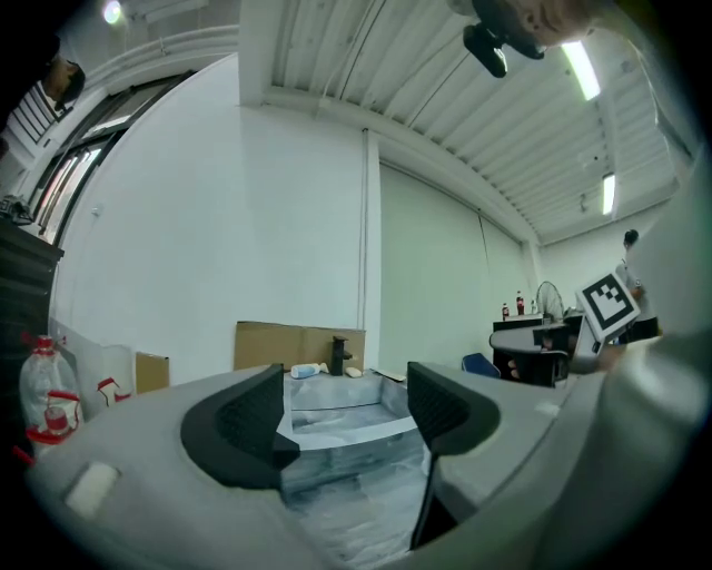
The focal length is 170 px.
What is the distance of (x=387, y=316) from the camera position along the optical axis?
3.867ft

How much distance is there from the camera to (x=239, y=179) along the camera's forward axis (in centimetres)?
79.4

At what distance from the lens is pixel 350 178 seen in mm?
1080

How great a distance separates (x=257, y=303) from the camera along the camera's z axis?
0.722 metres

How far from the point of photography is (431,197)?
1678 mm

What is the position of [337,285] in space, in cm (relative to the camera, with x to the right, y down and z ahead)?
(-8.7, 0.9, 88.0)

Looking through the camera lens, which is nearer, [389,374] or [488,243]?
[389,374]

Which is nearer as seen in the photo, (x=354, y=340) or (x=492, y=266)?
(x=354, y=340)

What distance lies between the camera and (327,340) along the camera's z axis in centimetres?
76.4

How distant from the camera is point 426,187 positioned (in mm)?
1692

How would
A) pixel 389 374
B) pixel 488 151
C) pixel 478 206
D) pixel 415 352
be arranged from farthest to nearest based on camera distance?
pixel 478 206
pixel 488 151
pixel 415 352
pixel 389 374

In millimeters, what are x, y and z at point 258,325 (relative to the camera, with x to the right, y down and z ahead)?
(-421, 185, 673)

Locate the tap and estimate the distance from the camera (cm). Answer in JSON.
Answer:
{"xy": [337, 357], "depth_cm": 68.9}

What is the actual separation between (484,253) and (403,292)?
1580 mm

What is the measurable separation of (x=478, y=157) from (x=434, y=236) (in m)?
1.408

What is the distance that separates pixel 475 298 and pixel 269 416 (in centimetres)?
210.0

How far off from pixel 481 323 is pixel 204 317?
93.00 inches

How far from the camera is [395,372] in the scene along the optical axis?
1121 mm
